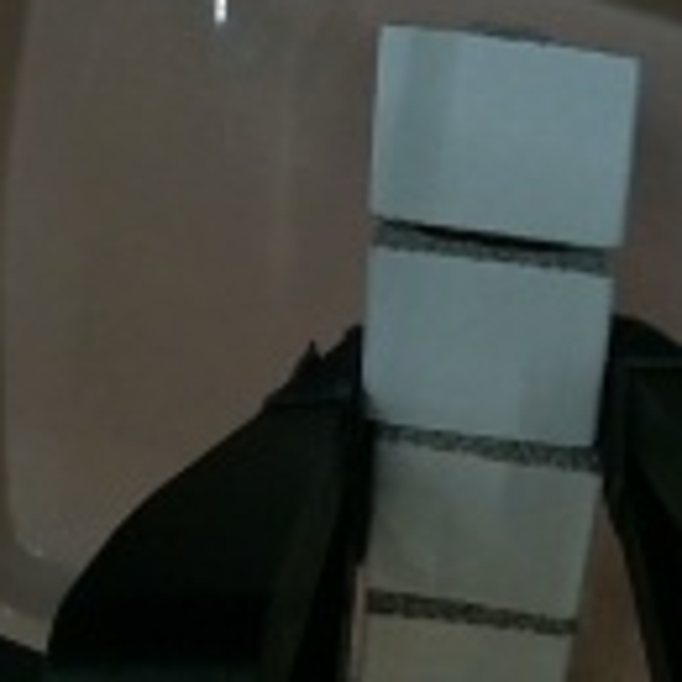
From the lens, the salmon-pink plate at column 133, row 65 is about 7.3 inches away.
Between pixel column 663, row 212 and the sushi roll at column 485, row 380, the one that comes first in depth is the sushi roll at column 485, row 380.
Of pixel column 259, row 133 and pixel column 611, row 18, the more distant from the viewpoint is pixel column 259, row 133.
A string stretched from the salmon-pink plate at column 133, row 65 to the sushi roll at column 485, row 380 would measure 4.3 inches.
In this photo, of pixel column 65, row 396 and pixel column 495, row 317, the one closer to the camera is pixel column 495, row 317.
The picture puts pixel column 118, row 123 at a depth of 7.5 inches.
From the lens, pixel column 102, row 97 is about 7.5 inches away.
